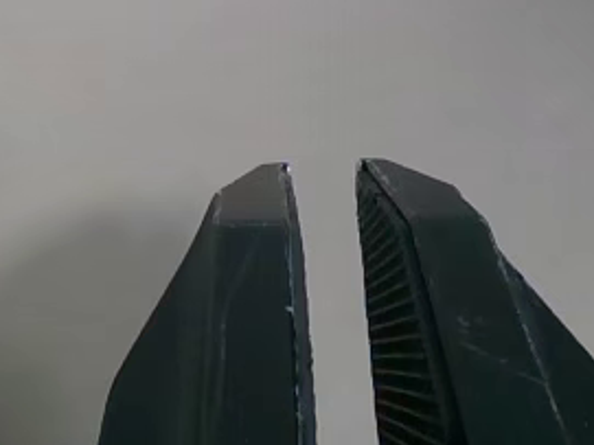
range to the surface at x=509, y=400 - 0.065 m
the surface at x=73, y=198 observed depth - 0.114 m
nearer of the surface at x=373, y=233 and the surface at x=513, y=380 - the surface at x=513, y=380
